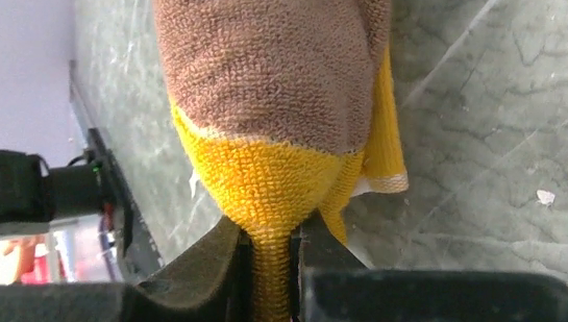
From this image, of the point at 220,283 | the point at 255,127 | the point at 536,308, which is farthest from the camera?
the point at 255,127

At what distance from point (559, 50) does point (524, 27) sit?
11 mm

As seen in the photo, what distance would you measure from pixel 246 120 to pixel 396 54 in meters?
0.069

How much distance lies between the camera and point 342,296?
35 millimetres

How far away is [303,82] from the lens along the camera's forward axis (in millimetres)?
109

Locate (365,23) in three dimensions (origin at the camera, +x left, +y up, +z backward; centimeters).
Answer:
(-2.3, 3.9, -12.7)

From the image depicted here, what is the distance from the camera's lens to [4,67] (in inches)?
27.92

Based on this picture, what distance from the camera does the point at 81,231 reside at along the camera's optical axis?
0.842 metres

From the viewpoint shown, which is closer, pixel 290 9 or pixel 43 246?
pixel 290 9

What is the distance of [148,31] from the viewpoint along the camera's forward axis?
1.250ft

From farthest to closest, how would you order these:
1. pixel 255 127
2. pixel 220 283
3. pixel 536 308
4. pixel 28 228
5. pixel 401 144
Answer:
pixel 28 228
pixel 401 144
pixel 255 127
pixel 220 283
pixel 536 308

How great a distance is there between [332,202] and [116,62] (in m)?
0.427

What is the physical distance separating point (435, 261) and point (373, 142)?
44mm

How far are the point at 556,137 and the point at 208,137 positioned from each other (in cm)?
8.6

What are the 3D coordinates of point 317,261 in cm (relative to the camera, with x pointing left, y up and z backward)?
(-0.6, -1.9, -8.7)

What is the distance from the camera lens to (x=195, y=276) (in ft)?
0.263

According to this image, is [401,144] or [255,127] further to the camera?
[401,144]

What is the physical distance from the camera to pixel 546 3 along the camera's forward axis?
0.107m

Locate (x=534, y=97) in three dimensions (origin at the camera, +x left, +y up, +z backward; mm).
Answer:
(-64, 16, -112)

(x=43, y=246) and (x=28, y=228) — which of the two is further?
(x=43, y=246)

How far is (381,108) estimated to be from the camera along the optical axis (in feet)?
0.464

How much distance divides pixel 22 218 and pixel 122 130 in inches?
5.38

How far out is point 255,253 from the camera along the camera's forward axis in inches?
4.28
